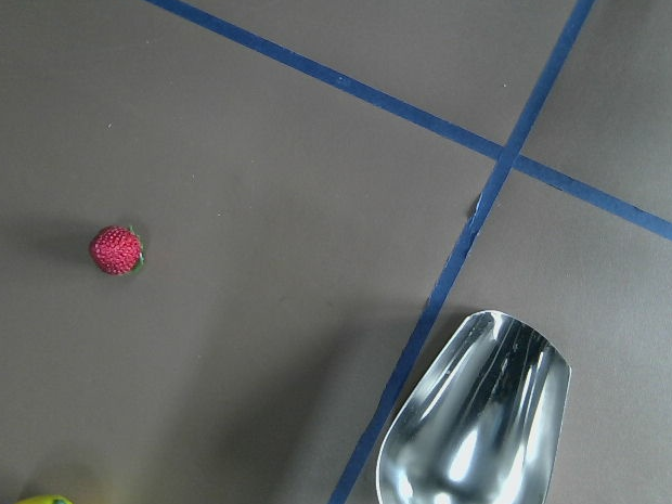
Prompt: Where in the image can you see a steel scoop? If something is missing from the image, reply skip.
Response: (479, 424)

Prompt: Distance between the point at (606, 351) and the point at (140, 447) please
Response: I get 12.3 inches.

